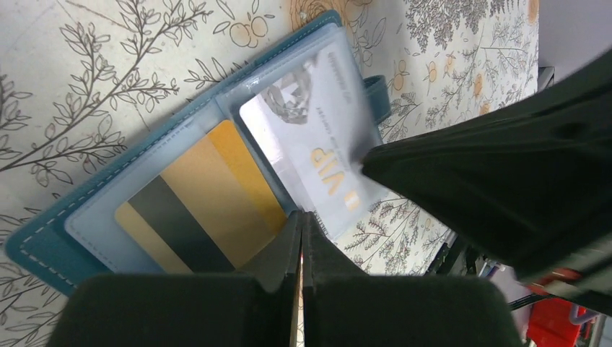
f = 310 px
<question>How much space is there between your fingertips and the card holder located at <43, 249> in millimetres?</question>
<answer>roughly 96 mm</answer>
<question>How much do the fingers need to go left or right to get in line with the pale credit card located at <307, 117> in millimetres?</question>
<answer>Something like 2 mm right.</answer>
<question>What depth does the camera see the pale credit card located at <307, 117> at in millimetres?</question>
<answer>The pale credit card located at <307, 117> sits about 137 mm away.</answer>
